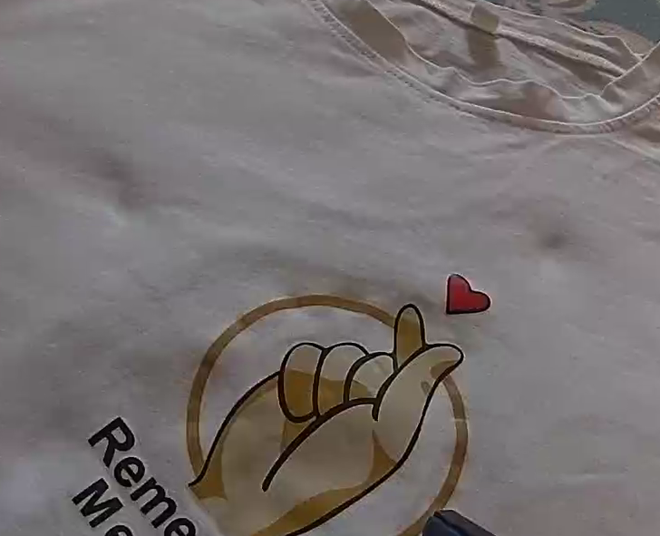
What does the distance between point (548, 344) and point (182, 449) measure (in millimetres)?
118

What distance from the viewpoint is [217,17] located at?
268 mm

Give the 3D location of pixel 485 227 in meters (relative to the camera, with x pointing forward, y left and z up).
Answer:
(0.229, -0.054, 0.015)

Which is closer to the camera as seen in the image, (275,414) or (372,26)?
(275,414)

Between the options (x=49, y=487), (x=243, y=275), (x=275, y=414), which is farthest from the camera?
(x=243, y=275)

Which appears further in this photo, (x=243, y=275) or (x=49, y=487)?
(x=243, y=275)

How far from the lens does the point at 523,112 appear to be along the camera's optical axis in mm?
263

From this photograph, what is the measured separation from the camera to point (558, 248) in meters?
0.230

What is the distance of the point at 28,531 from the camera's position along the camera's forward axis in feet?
0.498

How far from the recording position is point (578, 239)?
0.234 metres

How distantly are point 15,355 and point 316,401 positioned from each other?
3.42 inches

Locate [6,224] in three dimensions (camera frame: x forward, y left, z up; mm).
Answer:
(199, 102, 16)

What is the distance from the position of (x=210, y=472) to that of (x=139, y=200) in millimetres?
91

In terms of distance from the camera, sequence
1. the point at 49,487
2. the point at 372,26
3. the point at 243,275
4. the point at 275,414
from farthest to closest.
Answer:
1. the point at 372,26
2. the point at 243,275
3. the point at 275,414
4. the point at 49,487

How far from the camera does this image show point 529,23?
0.976 feet

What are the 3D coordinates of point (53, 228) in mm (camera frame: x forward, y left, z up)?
(201, 86, 14)

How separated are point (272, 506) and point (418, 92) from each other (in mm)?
168

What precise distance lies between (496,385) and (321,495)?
6.3 centimetres

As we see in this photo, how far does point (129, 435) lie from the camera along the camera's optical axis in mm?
172

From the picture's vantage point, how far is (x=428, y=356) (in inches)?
7.86

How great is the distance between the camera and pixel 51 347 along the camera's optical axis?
180mm

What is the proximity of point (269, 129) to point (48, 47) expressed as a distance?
0.097 meters
